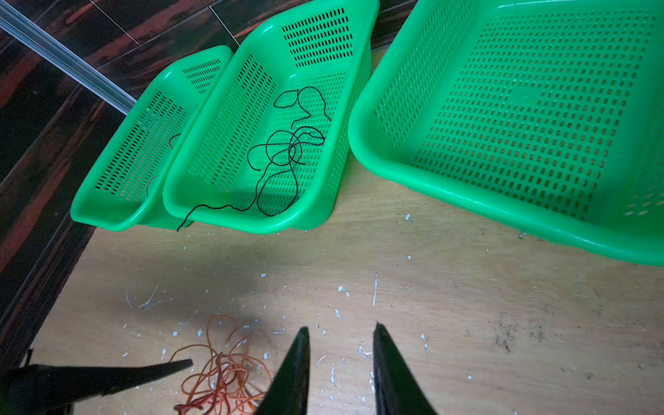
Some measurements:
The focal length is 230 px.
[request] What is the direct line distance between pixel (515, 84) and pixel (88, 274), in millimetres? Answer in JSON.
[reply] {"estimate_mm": 830}
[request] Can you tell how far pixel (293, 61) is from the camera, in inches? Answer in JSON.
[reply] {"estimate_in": 18.3}
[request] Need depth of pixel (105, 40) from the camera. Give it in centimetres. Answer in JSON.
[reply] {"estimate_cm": 52.5}
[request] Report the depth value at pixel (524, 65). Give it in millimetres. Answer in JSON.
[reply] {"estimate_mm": 291}
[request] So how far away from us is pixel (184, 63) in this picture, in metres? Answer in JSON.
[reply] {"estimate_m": 0.524}
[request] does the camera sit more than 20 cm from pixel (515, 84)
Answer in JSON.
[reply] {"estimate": true}
